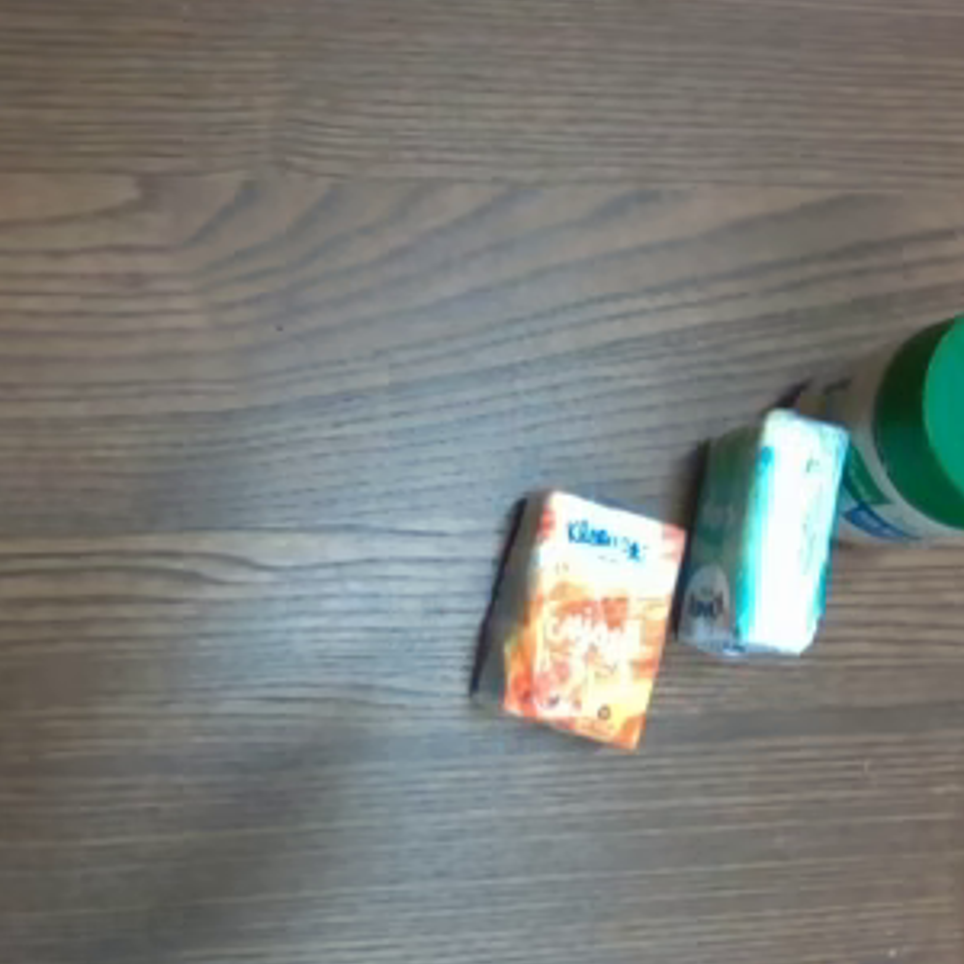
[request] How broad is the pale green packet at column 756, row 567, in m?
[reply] 0.047 m.
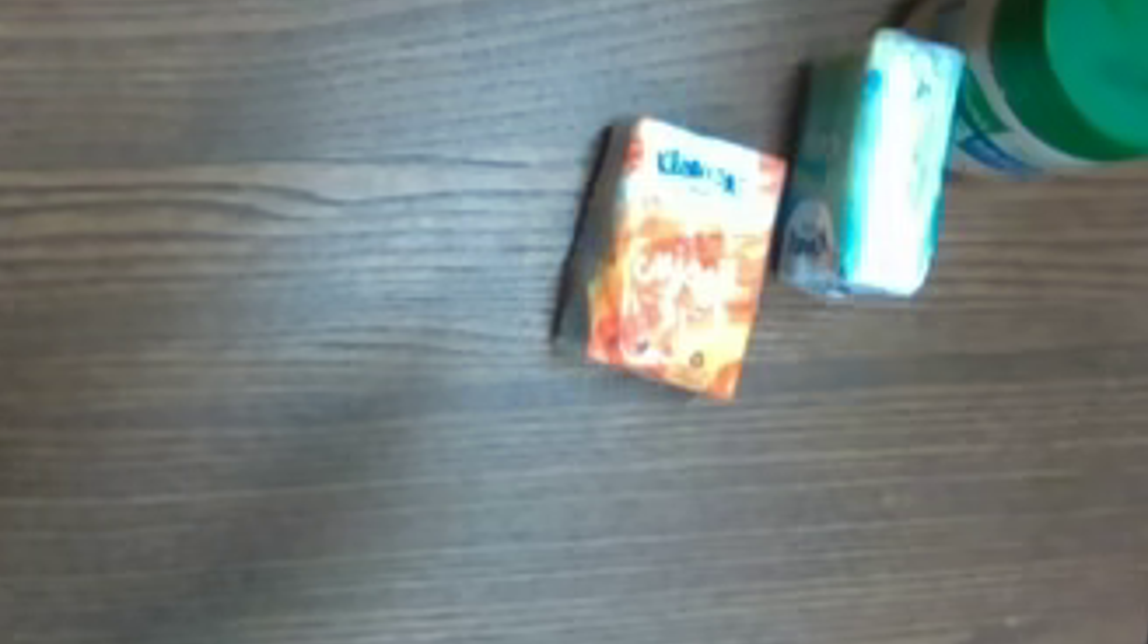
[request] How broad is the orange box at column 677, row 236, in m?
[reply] 0.055 m.
